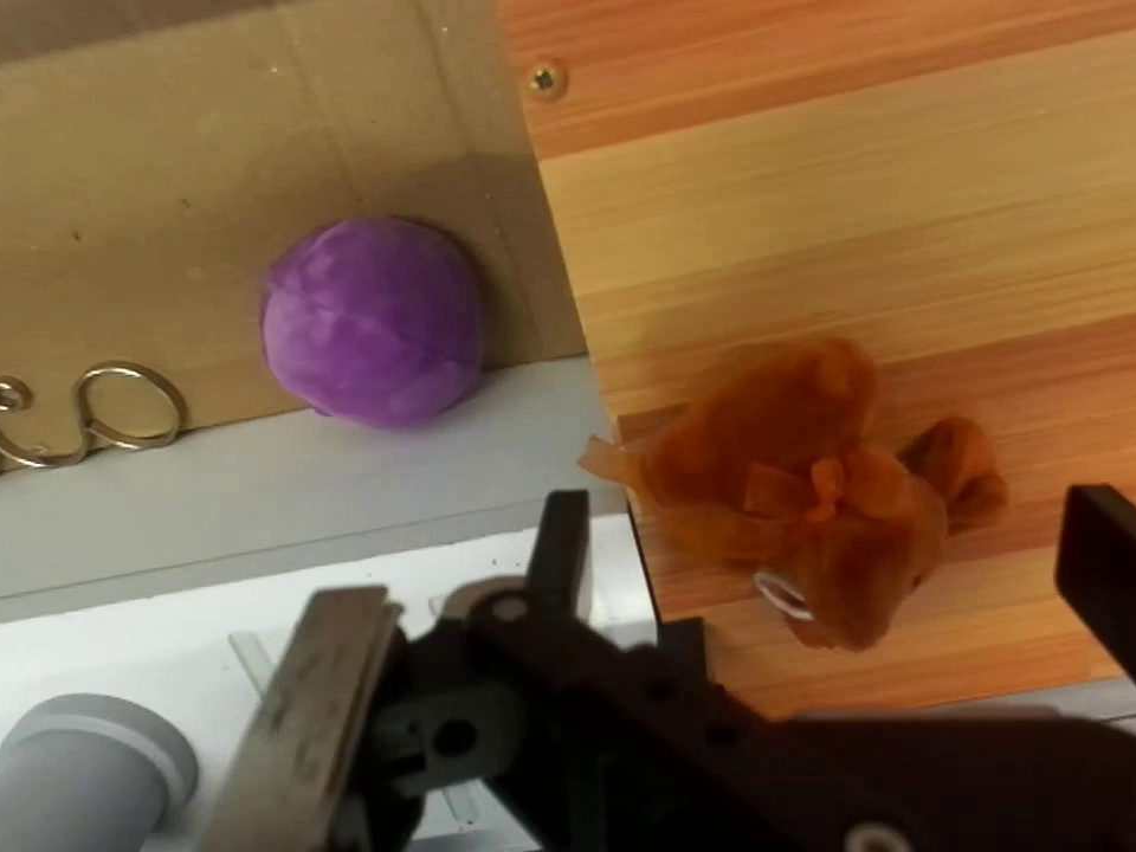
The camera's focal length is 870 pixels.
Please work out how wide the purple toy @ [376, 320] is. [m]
around 0.064 m
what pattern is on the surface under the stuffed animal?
striped wood grain
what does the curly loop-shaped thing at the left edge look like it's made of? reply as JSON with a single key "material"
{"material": "metal"}
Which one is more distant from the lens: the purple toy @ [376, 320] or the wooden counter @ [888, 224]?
the purple toy
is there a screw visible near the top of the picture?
yes, there is
